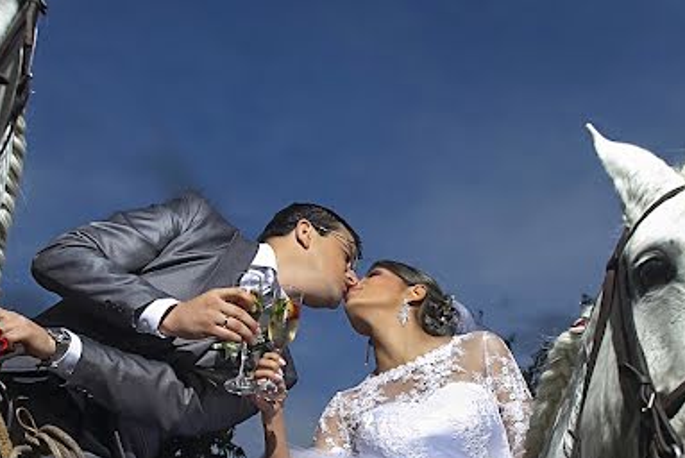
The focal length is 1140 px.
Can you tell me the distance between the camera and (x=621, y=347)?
2.44 metres

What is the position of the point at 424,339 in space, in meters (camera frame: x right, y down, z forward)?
(0.40, 0.54, 5.53)

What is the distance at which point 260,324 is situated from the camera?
381 cm

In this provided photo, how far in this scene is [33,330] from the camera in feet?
11.4

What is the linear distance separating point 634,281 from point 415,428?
8.25 feet

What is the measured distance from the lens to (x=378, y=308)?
561cm

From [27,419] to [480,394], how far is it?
7.31 ft

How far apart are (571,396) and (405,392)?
7.73 feet

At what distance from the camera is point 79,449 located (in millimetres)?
3486

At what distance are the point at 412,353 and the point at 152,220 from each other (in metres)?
1.75

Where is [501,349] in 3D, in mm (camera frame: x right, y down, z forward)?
(722, 550, 5151)

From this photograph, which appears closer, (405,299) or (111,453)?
(111,453)

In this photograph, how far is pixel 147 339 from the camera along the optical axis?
3.83 m

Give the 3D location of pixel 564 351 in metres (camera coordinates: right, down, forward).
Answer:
(0.59, 0.33, 3.01)

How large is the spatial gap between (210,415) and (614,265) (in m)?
1.81

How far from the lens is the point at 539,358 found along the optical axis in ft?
15.0

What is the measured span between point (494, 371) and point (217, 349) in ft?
5.59

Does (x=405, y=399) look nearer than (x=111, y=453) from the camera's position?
No

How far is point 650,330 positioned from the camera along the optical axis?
7.77ft

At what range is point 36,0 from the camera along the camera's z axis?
2574 mm
